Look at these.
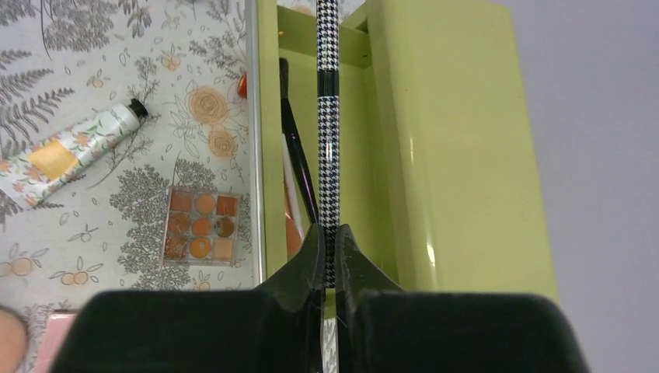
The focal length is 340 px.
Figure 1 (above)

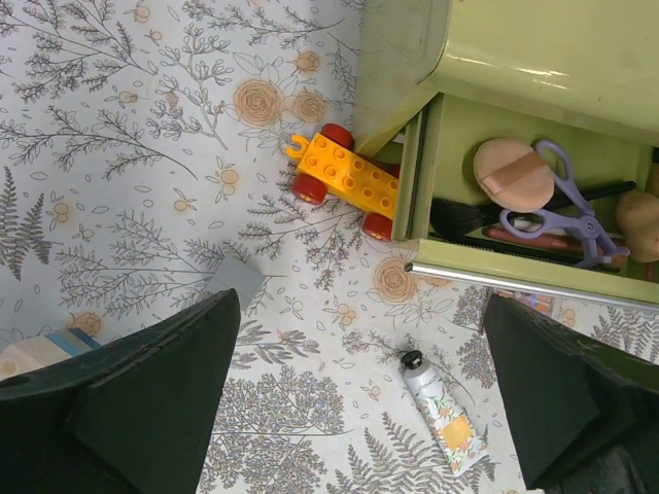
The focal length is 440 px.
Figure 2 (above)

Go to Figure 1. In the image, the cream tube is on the left.
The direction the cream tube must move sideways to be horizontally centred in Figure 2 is left.
